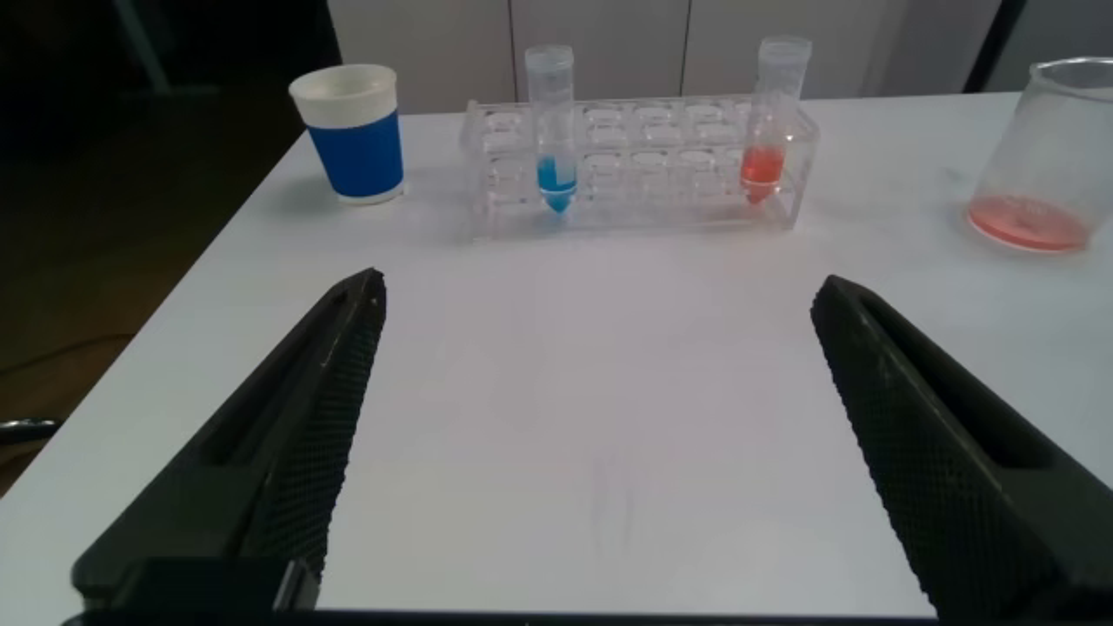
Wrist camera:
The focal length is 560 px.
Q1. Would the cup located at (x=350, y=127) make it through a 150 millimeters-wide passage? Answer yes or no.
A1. yes

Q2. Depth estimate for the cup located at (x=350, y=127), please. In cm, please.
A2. The depth is 41.4 centimeters.

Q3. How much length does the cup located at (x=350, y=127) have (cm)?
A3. Roughly 10.7 centimeters at its longest.

